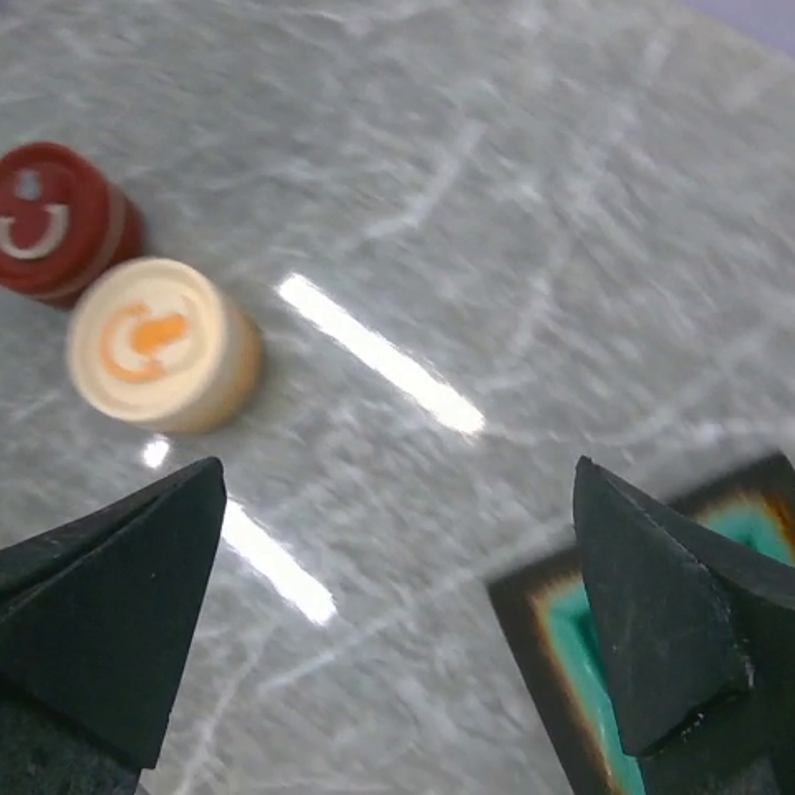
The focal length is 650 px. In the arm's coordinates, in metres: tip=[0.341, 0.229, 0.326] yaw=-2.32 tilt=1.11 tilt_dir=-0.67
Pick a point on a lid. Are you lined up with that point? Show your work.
Lid: pixel (149, 340)
Where the gripper would land, going straight down: (486, 524)
Gap right in the image ~ -0.220 m
Gap up in the image ~ 0.120 m
Image right, in the arm's axes = (cos(yaw), sin(yaw)) = (cos(-2.32), sin(-2.32)) = (-0.681, -0.732)
Image up, in the arm's axes = (-sin(yaw), cos(yaw)) = (0.732, -0.681)
Move = gap right * image right + gap up * image up = -0.220 * (-0.681, -0.732) + 0.120 * (0.732, -0.681) = (0.238, 0.079) m
Target = tip + move = (0.341, 0.229) + (0.238, 0.079) = (0.579, 0.308) m
Distance to move = sqrt(0.238**2 + 0.079**2) = 0.251 m
Lined up (within 0.02 m)? 0.251 >= 0.02, so no
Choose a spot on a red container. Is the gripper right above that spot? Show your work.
Red container: pixel (47, 222)
Where the gripper would land, going straight down: (486, 524)
Gap right in the image ~ -0.313 m
Gap up in the image ~ 0.217 m
Image right, in the arm's axes = (cos(yaw), sin(yaw)) = (cos(-2.32), sin(-2.32)) = (-0.681, -0.732)
Image up, in the arm's axes = (-sin(yaw), cos(yaw)) = (0.732, -0.681)
Move = gap right * image right + gap up * image up = -0.313 * (-0.681, -0.732) + 0.217 * (0.732, -0.681) = (0.372, 0.081) m
Target = tip + move = (0.341, 0.229) + (0.372, 0.081) = (0.713, 0.310) m
Distance to move = sqrt(0.372**2 + 0.081**2) = 0.381 m
Lined up (within 0.02 m)? 0.381 >= 0.02, so no
